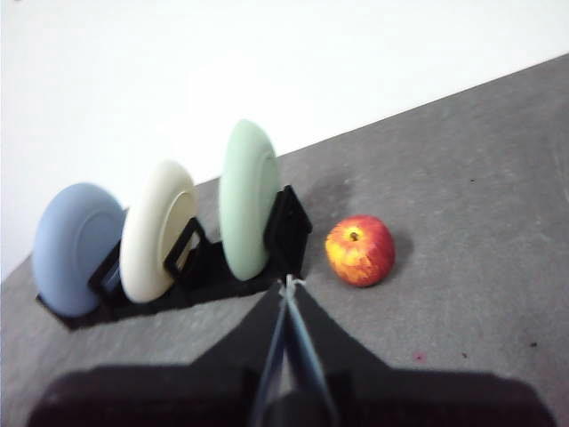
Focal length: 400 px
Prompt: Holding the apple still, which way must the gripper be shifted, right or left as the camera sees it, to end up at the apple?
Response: right

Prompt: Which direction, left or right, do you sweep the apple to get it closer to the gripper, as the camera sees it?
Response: left

